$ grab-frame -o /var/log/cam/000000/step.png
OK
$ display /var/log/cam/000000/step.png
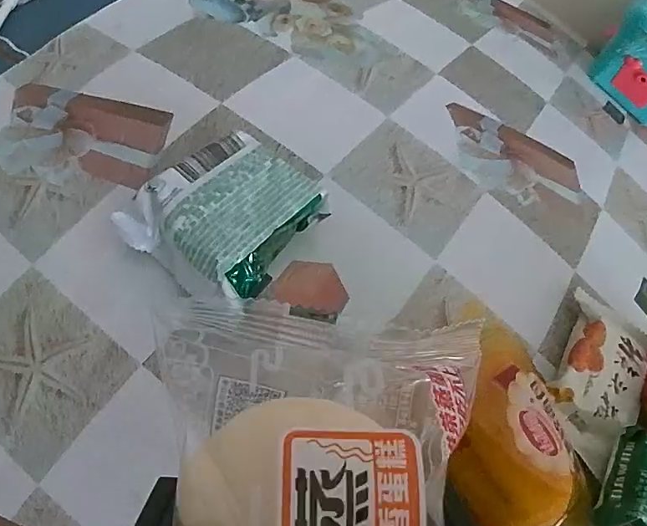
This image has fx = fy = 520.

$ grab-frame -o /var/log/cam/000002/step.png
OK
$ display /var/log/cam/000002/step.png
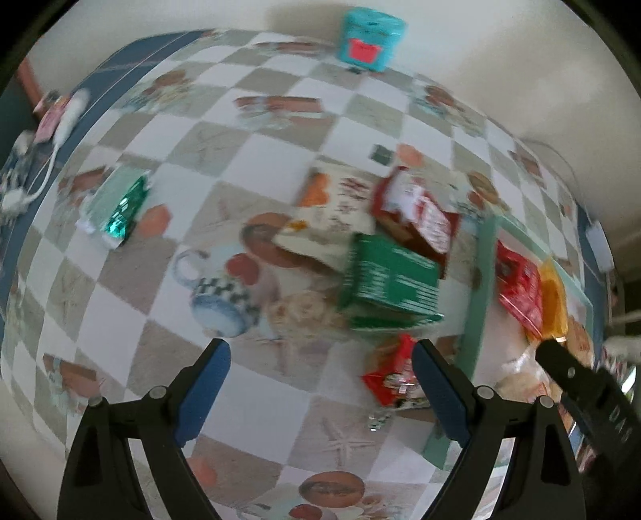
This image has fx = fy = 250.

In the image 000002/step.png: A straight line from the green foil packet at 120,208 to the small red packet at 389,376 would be 22.4 cm long.
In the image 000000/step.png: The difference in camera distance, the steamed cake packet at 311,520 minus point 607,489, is -10.4 cm.
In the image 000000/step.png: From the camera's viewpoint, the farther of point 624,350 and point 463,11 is point 463,11.
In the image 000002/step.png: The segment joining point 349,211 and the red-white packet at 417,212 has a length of 4.9 cm.
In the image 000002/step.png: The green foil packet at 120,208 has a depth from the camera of 14.0 cm.
